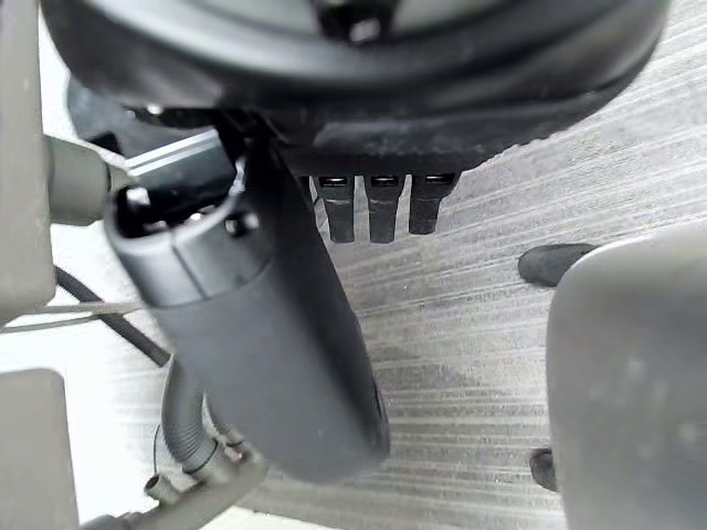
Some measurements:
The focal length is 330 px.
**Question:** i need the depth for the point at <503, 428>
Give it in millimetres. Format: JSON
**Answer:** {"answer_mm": 581}

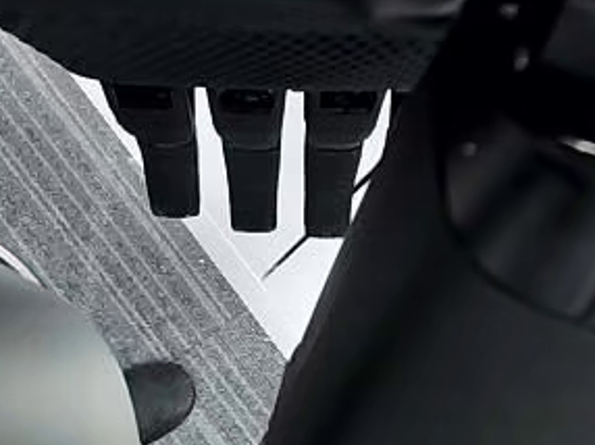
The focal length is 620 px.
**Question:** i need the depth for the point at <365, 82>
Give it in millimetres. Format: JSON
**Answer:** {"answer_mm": 78}

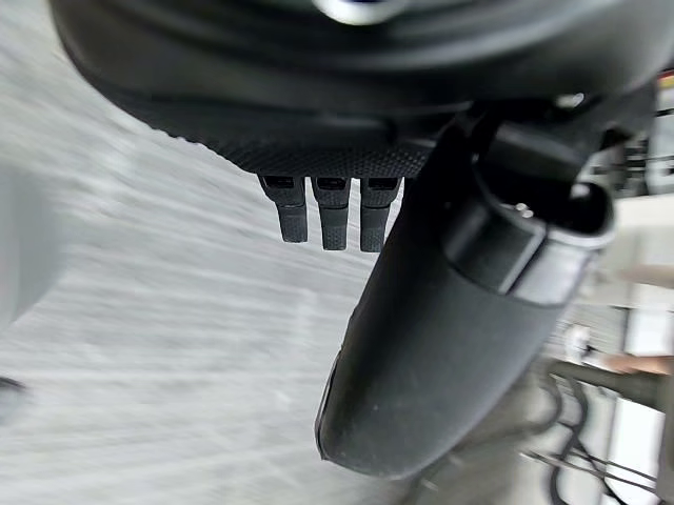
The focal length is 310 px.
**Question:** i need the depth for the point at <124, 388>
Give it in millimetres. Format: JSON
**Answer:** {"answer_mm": 528}

